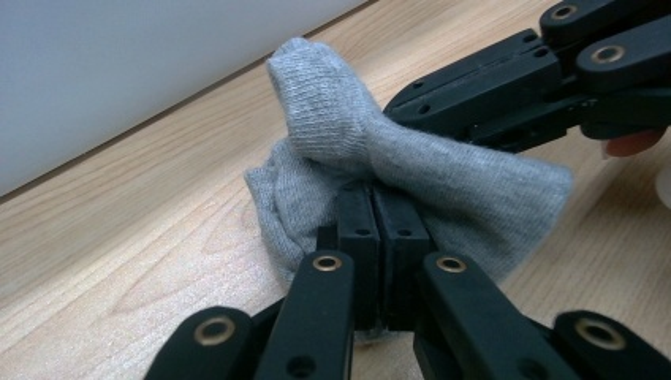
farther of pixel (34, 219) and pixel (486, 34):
pixel (486, 34)
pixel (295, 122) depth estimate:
8.1 centimetres
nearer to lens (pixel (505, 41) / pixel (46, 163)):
pixel (505, 41)
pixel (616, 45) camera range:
6.7 centimetres
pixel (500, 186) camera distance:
6.7 centimetres
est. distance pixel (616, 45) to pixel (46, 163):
17.5 centimetres
